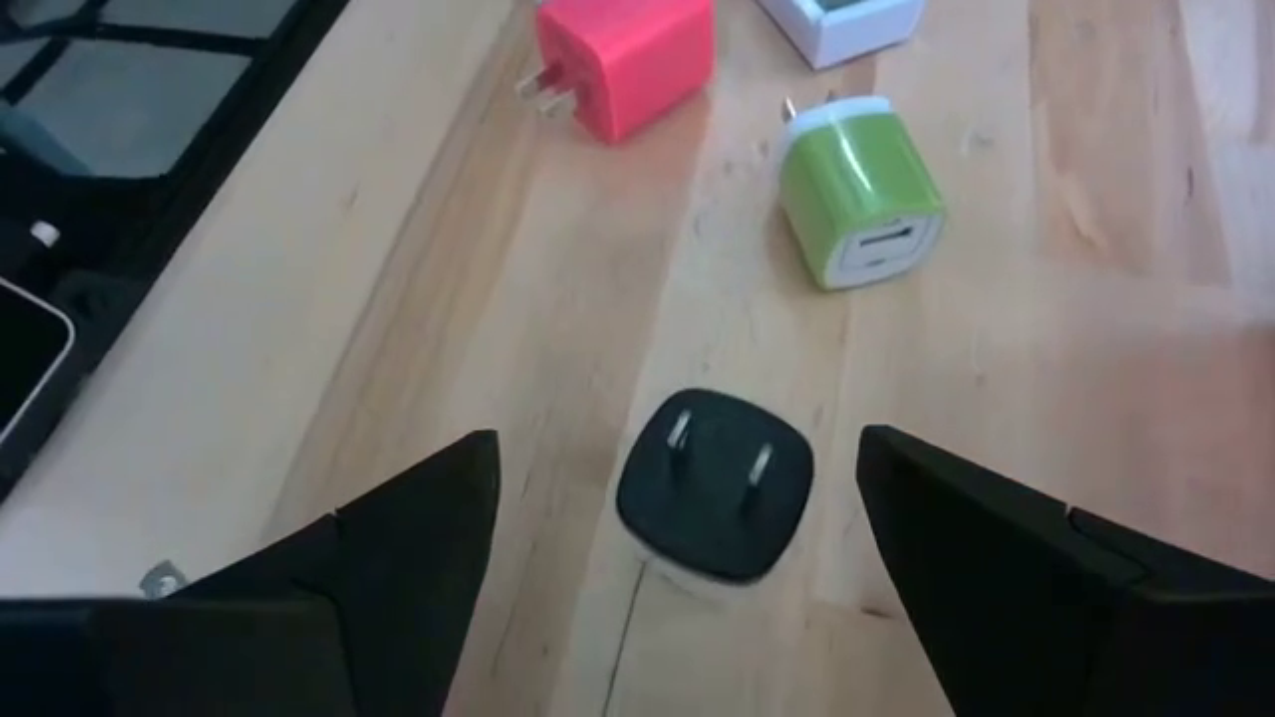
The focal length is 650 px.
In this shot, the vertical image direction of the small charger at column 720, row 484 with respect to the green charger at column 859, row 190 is down.
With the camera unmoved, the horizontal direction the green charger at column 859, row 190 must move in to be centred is left.
